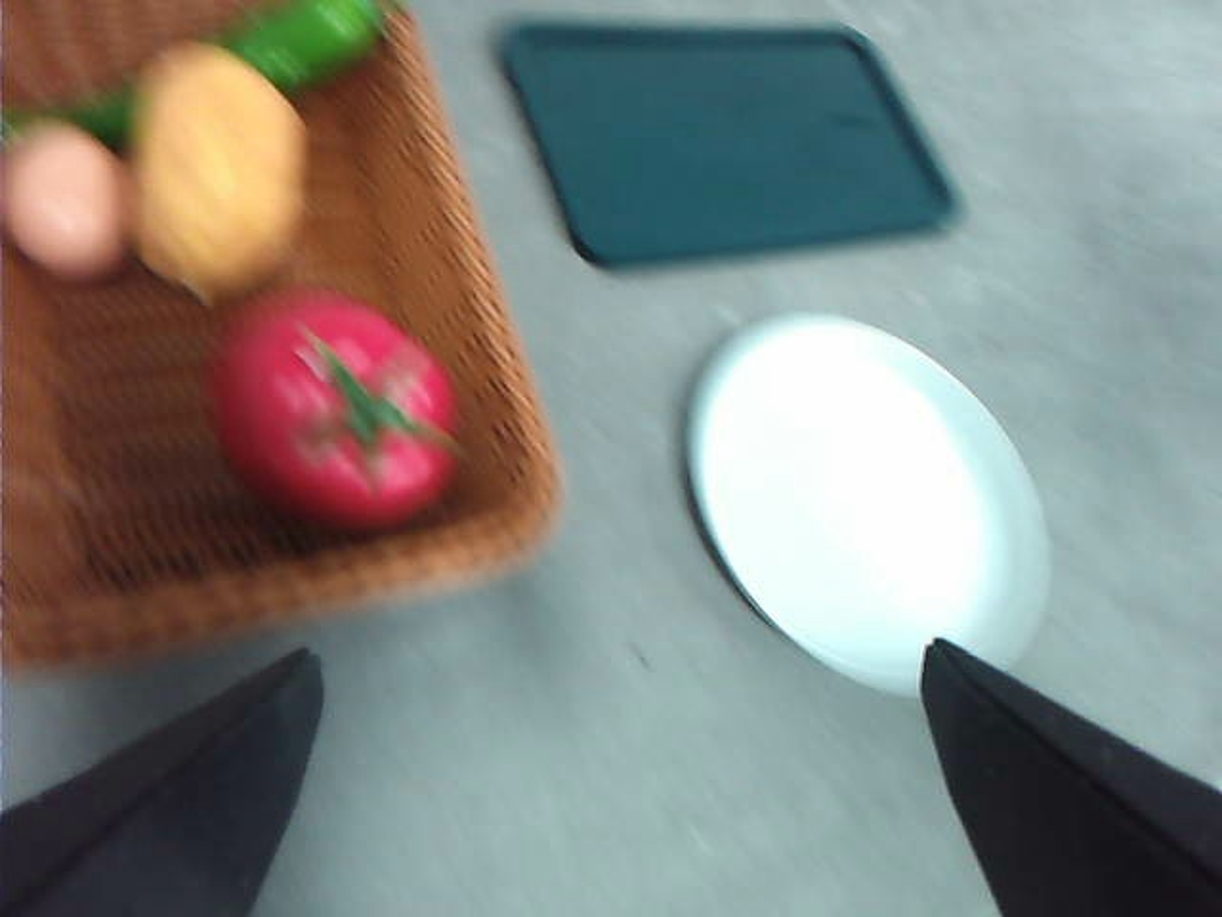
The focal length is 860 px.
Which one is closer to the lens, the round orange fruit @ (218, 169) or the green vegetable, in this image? round orange fruit
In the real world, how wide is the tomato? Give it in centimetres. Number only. 7.8
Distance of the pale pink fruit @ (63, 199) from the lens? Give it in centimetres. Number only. 32.2
